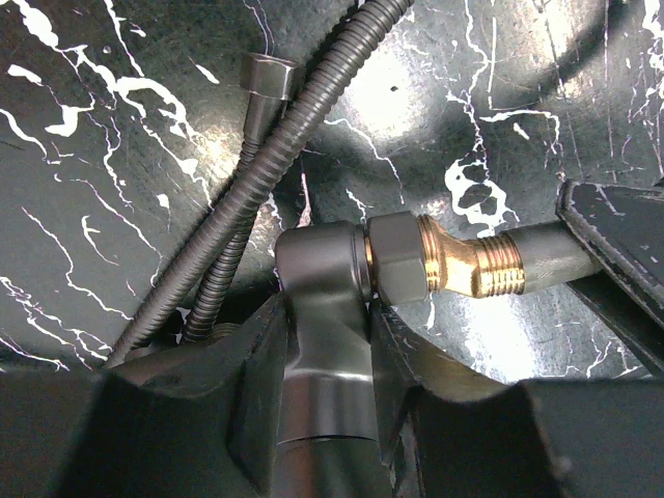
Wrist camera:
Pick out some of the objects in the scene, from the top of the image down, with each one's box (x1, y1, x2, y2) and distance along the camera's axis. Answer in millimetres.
- black flexible shower hose: [105, 0, 414, 368]; 148 mm
- black flexible shower hose: [182, 137, 260, 342]; 195 mm
- brass threaded fitting: [418, 215, 525, 298]; 128 mm

